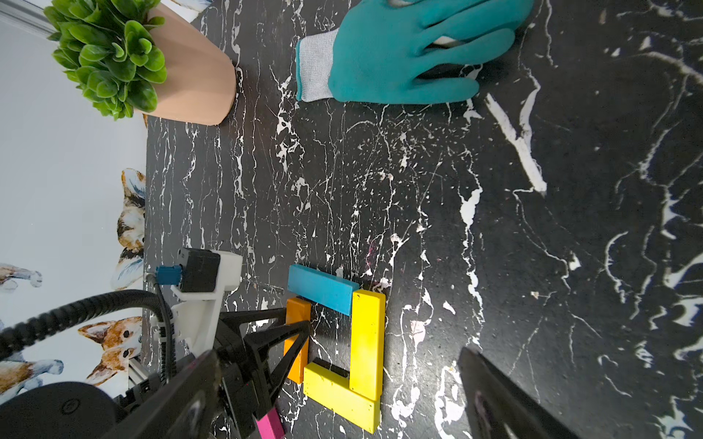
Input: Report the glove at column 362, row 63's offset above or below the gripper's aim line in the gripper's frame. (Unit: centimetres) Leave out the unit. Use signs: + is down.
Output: -11.0
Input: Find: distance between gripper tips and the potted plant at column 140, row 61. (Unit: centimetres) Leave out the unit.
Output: 33.1
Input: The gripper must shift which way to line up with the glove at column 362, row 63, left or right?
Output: right
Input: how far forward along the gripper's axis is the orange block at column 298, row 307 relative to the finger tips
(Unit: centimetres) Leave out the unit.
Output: 15.3
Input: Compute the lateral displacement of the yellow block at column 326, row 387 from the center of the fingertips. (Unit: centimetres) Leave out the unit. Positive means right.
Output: -1.8
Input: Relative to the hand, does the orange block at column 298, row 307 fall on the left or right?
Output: left
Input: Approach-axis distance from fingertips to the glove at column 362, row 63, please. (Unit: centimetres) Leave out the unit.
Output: 21.1
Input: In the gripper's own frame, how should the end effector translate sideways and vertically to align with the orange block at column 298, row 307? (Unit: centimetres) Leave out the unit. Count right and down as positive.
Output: [-5.1, 12.2]
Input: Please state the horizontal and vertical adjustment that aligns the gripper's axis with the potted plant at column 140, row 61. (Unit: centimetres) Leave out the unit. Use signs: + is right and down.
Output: [-20.9, -11.3]
